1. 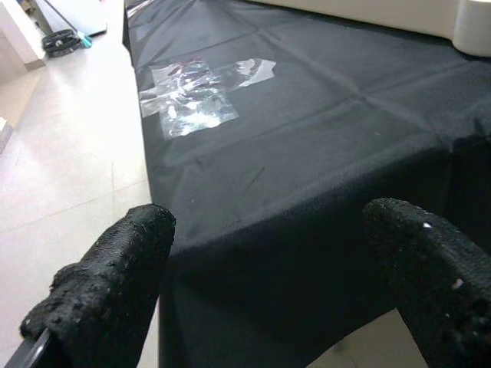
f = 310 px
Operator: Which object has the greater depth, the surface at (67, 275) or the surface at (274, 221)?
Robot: the surface at (274, 221)
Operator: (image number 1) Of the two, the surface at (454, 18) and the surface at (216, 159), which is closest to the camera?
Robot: the surface at (216, 159)
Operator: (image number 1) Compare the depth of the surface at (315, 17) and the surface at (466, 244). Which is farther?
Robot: the surface at (315, 17)
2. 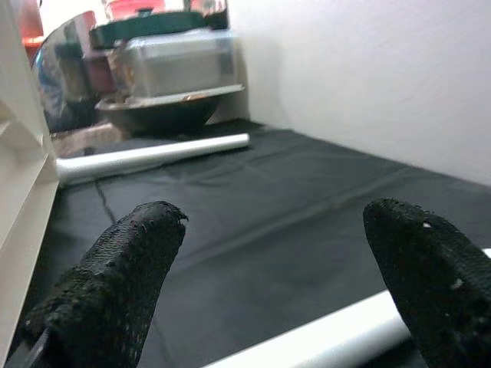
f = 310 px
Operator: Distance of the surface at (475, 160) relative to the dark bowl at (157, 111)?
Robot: approx. 0.721 m
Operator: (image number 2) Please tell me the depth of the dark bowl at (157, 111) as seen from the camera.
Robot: approx. 0.862 m
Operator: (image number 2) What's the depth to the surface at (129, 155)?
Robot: approx. 0.630 m
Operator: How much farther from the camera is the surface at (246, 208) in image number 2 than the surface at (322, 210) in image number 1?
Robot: 0.295 m
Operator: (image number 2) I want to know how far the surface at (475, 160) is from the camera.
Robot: approx. 0.458 m
